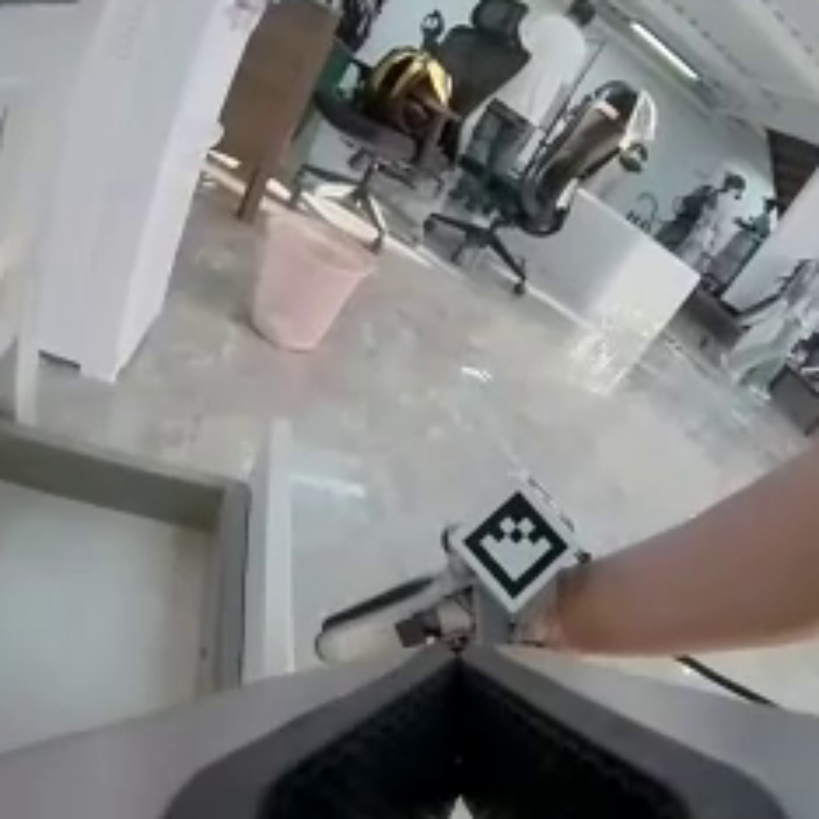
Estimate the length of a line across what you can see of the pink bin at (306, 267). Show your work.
Physical size: about 32.1 cm
Opposite edges: (270, 338), (327, 226)
Size in pixels = sqrt((327 - 270)^2 + (338 - 226)^2) = 126 px
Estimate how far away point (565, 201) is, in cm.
261.4
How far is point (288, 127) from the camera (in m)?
1.583
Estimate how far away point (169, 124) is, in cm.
66.8
